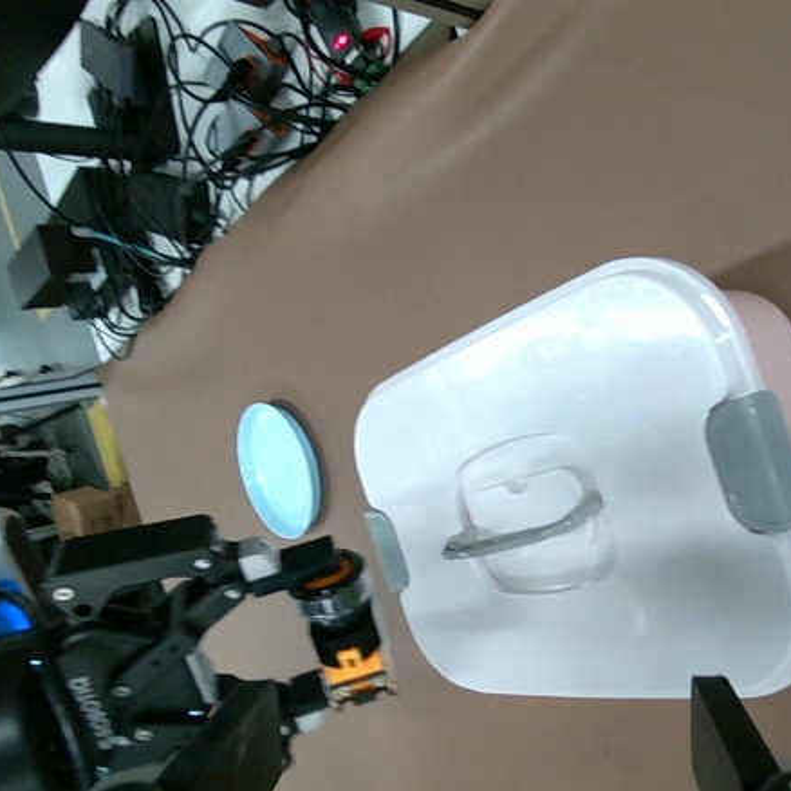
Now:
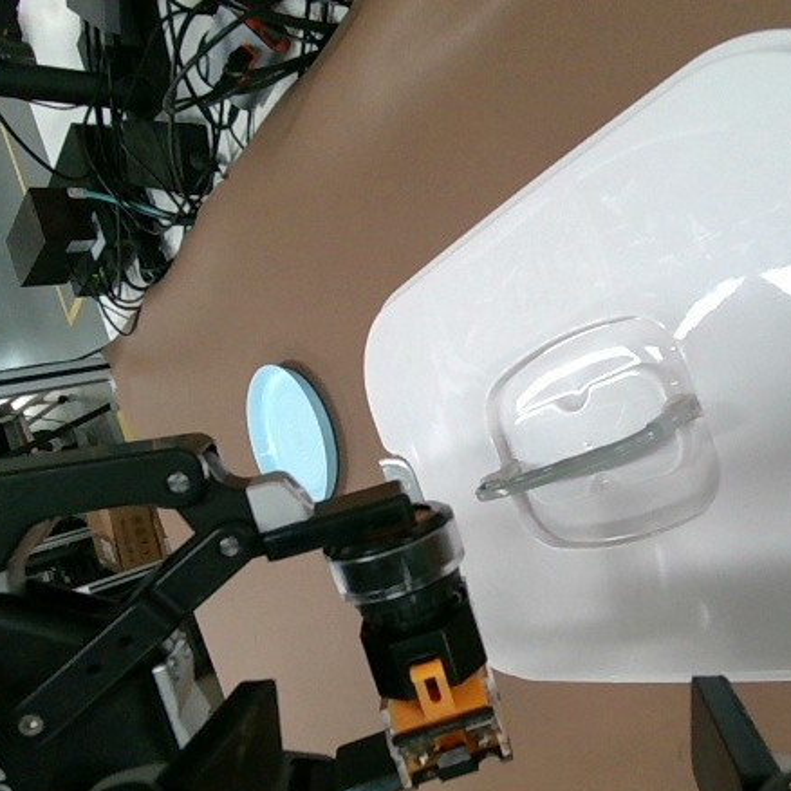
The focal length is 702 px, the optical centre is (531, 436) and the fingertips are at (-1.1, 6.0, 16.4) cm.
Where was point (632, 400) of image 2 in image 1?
[558, 491]
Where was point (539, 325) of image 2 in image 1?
[492, 429]
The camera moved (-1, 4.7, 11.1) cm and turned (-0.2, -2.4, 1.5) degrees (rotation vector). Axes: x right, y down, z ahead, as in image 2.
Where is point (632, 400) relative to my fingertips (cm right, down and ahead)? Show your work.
In image 1: (558, 491)
Lens distortion: small
With the camera's turn undone = (558, 491) rotated by (0.2, 2.4, -1.5) degrees = (589, 488)
Shift in y = 488 − 400 = 88 px
Pixels from centre = 488 − 436 = 52 px
Depth = (focal length × move down − pixels from centre × move ahead) ÷ shift = (702 × 4.7 − 52 × 11.1) ÷ 88 = (3299.4 − 577.2) ÷ 88 = 2722.2 ÷ 88 = 30.9 cm
Right of the camera = (x − centre x) × depth ÷ focal length = (632 − 531) × 30.9 ÷ 702 = 4.4 cm
Down from the camera = (y − centre y) × depth ÷ focal length = (400 − 436) × 30.9 ÷ 702 = -1.6 cm
From the fingertips = (right, down, depth) − fingertips = (4.4, -1.6, 30.9) − (-1.1, 6.0, 16.4) = (5.5, -7.6, 14.5) cm
If I closed now, would that point be between the fingertips? no
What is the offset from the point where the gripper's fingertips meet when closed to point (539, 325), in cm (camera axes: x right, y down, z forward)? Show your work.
In image 1: (492, 429)
Lens distortion: small
With the camera's turn undone = (492, 429) rotated by (0.2, 2.4, -1.5) degrees = (521, 427)
Shift in y = 427 − 325 = 102 px
Pixels from centre = 427 − 436 = -9 px
Depth = (focal length × move down − pixels from centre × move ahead) ÷ shift = (702 × 4.7 − (-9) × 11.1) ÷ 102 = (3299.4 − (-99.9)) ÷ 102 = 3399.3 ÷ 102 = 33.3 cm
Right of the camera = (x − centre x) × depth ÷ focal length = (539 − 531) × 33.3 ÷ 702 = 0.4 cm
Down from the camera = (y − centre y) × depth ÷ focal length = (325 − 436) × 33.3 ÷ 702 = -5.3 cm
From the fingertips = (right, down, depth) − fingertips = (0.4, -5.3, 33.3) − (-1.1, 6.0, 16.4) = (1.5, -11.3, 16.9) cm
If I closed now, would that point be between the fingertips? no
